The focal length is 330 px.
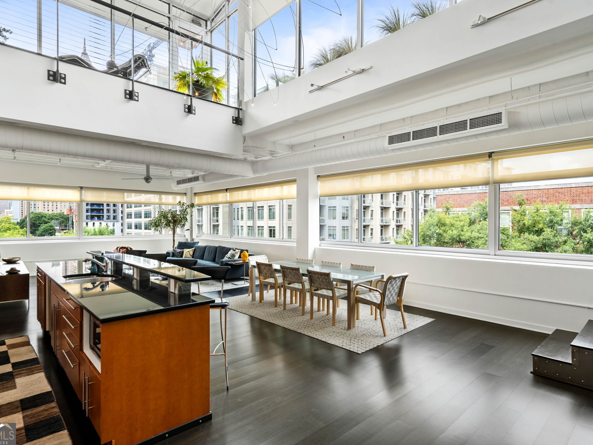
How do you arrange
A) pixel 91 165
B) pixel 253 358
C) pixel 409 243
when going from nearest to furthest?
pixel 253 358
pixel 409 243
pixel 91 165

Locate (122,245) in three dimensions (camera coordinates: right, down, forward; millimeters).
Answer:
(-5789, 769, 10777)

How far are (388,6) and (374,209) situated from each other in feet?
13.6

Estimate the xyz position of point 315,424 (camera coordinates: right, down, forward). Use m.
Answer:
(0.15, 1.56, 2.57)

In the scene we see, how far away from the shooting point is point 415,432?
2527mm

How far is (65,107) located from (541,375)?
6317mm

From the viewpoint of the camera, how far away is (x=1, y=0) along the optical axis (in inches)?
148

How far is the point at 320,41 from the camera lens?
16.1ft

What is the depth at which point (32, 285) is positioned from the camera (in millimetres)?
7704

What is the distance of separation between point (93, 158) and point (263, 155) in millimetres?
3318

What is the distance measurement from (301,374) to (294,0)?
5145 millimetres

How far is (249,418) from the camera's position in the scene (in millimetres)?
2627

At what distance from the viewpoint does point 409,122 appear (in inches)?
198

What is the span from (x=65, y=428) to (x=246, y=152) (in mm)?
5498

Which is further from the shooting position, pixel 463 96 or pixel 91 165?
pixel 91 165

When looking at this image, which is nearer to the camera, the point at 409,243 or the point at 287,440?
the point at 287,440

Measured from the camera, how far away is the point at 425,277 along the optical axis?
6.14m

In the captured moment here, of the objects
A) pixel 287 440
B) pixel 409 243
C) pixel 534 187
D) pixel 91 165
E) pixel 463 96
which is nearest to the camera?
pixel 287 440

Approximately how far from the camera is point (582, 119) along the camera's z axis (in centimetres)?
366

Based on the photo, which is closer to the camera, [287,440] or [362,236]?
[287,440]

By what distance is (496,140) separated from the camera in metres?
5.33

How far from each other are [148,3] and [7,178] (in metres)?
6.13

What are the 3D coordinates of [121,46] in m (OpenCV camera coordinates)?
(-2.50, -2.50, 4.62)
